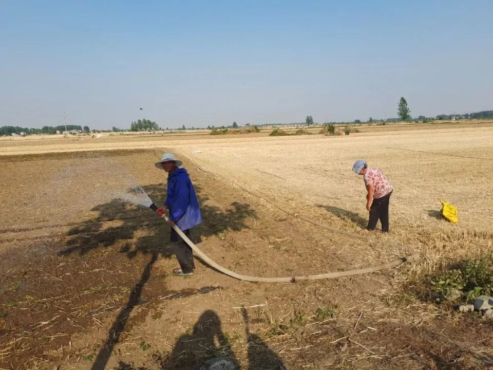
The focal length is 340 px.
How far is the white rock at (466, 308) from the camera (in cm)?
440.2
